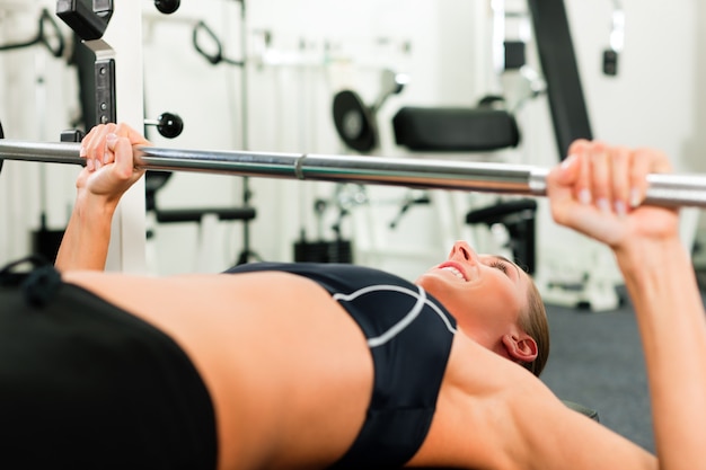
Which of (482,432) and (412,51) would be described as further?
(412,51)

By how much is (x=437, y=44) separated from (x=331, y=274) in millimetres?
4631

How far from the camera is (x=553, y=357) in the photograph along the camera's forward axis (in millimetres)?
3570

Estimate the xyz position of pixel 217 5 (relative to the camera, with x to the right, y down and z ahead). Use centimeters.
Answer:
(-77, -130, 461)

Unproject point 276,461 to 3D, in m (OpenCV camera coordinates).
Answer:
(-0.10, 0.29, 1.04)

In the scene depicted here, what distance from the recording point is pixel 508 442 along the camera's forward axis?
1.16m

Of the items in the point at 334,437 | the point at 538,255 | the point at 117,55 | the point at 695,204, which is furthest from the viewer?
the point at 538,255

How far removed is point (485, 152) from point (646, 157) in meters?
3.47

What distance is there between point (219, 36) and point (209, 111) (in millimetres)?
435

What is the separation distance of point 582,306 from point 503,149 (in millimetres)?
1045

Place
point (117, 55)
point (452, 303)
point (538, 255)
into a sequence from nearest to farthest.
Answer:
point (452, 303), point (117, 55), point (538, 255)

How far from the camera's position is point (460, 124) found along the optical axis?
4172 mm

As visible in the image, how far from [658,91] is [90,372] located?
562 centimetres

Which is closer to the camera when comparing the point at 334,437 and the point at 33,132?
the point at 334,437

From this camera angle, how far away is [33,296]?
92cm

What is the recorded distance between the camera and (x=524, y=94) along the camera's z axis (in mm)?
4512

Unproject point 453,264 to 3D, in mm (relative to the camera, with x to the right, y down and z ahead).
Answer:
(181, 53, 1460)

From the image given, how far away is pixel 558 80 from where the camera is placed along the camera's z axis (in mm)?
4281

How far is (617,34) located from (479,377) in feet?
12.8

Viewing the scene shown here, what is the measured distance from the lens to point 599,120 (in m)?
5.62

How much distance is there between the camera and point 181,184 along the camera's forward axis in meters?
4.59

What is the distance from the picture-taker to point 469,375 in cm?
117

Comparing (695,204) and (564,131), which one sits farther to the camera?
(564,131)
